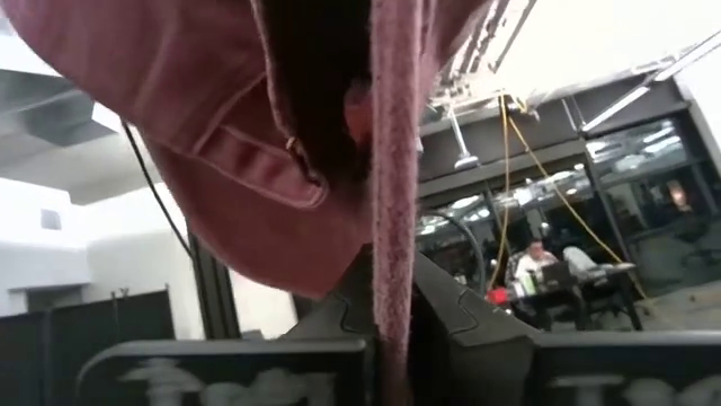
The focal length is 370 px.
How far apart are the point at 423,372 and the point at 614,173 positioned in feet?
16.489

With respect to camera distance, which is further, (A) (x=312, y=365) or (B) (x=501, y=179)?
(B) (x=501, y=179)

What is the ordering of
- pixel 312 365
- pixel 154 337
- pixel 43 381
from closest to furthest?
1. pixel 312 365
2. pixel 43 381
3. pixel 154 337

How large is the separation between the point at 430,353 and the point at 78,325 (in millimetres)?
3077

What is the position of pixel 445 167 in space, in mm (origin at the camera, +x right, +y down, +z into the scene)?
(1053, -408, 4429)

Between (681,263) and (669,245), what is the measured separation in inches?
8.30

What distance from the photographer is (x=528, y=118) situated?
4320mm

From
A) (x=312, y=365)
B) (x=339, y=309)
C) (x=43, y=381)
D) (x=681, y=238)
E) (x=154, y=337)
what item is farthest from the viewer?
(x=681, y=238)

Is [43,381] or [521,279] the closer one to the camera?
[43,381]

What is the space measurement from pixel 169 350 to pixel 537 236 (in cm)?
473.4

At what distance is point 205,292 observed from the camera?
1.566 ft

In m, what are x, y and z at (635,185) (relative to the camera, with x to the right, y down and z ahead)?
(3.138, -0.178, 4.102)

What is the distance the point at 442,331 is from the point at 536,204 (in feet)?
15.447

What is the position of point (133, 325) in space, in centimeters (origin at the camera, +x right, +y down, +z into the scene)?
(-166.3, 91.8, 269.1)

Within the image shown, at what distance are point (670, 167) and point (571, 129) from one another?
1126 millimetres

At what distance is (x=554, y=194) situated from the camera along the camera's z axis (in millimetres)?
4253

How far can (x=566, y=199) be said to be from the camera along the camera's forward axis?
422.8 centimetres

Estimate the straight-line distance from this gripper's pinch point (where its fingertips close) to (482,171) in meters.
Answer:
4.517

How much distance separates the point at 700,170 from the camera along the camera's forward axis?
397.8cm

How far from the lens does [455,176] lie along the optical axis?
4417 mm

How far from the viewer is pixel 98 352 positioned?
2.369 meters

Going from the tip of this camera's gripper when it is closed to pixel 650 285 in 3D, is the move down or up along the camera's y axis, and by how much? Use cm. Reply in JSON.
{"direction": "down", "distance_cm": 90.8}

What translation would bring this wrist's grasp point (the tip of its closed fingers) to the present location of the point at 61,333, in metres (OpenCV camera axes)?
(-1.877, 0.811, 2.174)

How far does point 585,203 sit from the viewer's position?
4.190 metres

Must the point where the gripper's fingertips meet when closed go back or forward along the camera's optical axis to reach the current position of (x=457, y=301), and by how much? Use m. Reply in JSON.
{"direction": "back", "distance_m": 0.040}

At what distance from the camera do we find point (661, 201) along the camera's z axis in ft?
13.231

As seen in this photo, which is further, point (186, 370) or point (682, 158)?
point (682, 158)
